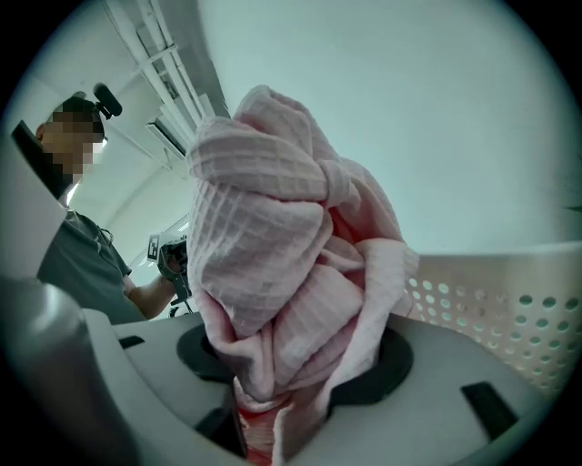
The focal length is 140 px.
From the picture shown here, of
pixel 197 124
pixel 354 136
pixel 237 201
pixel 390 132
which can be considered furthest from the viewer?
pixel 197 124

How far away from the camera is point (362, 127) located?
23.4 cm

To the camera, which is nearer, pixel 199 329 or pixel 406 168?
pixel 199 329

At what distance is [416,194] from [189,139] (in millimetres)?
2257

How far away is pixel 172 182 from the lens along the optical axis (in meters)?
1.907

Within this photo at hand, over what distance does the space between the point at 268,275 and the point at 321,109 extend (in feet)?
1.371

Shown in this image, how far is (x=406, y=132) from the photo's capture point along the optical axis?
0.165 m

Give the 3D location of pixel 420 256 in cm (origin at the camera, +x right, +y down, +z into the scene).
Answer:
(33.1, 6.3, 27.9)

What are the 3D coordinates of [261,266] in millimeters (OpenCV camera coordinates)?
(-17, 18, 69)

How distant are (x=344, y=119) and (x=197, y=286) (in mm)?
391

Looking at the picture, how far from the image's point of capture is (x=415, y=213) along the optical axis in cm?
24.2

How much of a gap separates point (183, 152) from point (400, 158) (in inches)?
94.99

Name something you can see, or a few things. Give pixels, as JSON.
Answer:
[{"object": "basket wall", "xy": [491, 309]}, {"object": "pink cloth", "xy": [272, 238]}]

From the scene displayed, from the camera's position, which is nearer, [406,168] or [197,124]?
[406,168]

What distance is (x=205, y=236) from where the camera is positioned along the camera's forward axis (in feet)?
0.208

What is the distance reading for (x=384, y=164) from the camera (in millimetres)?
247

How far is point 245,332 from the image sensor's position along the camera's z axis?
6.8cm

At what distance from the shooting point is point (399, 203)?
0.875 ft
